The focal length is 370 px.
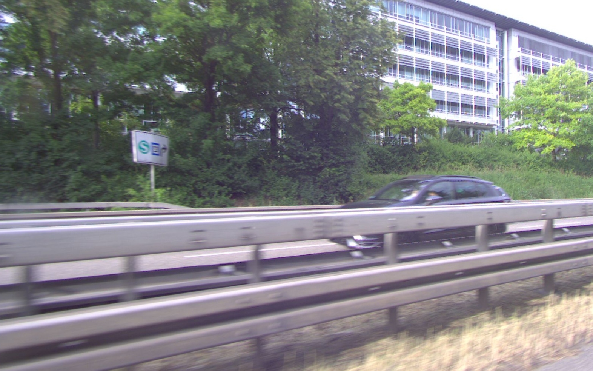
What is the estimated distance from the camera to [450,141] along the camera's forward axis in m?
34.0

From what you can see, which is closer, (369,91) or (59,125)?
(59,125)

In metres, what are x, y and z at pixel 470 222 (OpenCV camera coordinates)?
(1.78, 0.36, 3.69)

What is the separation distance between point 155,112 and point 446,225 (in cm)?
1406

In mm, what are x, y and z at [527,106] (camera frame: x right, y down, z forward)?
(24671, -8082, 37677)

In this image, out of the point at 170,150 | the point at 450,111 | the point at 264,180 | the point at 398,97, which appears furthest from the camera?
the point at 450,111

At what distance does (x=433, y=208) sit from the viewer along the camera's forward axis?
11.4 feet

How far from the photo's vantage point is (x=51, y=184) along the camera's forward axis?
541 inches

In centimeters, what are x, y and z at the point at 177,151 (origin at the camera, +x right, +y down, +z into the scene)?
(-463, -128, 1494)

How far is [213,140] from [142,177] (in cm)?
325

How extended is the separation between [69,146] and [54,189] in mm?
1574

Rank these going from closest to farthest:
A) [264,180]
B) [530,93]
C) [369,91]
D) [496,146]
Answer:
1. [369,91]
2. [264,180]
3. [496,146]
4. [530,93]

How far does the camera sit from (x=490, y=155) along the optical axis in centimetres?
3311

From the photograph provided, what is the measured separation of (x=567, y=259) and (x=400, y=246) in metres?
4.12

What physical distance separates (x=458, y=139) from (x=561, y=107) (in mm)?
17055

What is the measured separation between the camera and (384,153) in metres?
30.4

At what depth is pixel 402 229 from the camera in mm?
3239

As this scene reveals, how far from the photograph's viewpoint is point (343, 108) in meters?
16.9

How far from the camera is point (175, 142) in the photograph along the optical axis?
15.1 meters

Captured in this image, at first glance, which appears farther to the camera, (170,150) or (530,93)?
(530,93)

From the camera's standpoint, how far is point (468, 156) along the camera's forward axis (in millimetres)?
31836

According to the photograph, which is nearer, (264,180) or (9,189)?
(9,189)

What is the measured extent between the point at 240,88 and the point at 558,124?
120 ft
